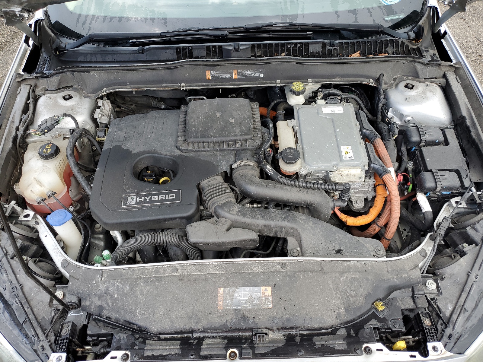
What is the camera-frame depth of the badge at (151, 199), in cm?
101.0
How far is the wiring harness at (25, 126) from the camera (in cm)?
117.0
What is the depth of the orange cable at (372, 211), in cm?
103.1
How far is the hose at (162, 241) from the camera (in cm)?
98.8
